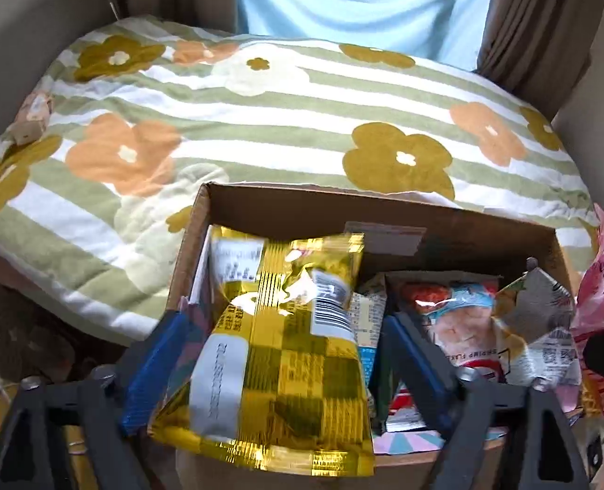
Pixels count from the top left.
<question>Give a pixel on the open cardboard box, and its distance along the optical axis in cm.</question>
<answer>[380, 205], 19.9 centimeters</answer>
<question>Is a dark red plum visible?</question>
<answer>no</answer>
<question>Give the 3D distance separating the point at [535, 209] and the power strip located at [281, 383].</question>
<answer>I can't tell, because I don't see any power strip.</answer>
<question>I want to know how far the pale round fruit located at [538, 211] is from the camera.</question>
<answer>I can't spot any pale round fruit.</answer>
